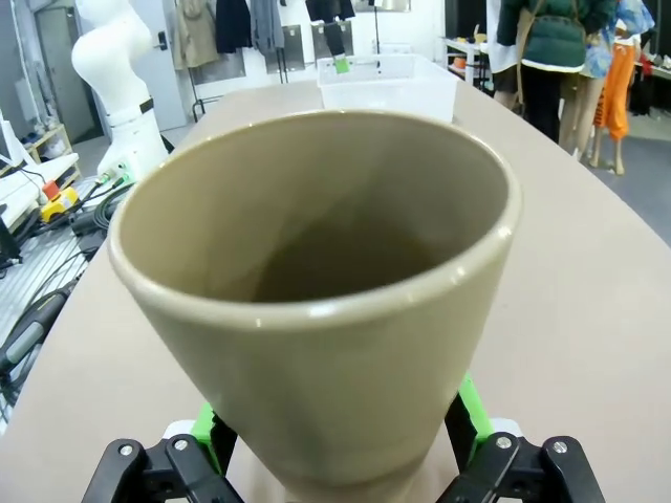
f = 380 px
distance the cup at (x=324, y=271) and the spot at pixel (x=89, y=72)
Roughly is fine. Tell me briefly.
It comes to 74 centimetres.
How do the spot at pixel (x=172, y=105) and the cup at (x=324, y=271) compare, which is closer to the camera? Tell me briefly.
The cup at (x=324, y=271) is nearer.
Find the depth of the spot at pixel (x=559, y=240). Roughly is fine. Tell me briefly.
I'd estimate 30 centimetres.
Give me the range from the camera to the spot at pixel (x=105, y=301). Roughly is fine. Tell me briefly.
Estimated at 29 centimetres.
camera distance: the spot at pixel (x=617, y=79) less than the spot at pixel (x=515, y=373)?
Nope
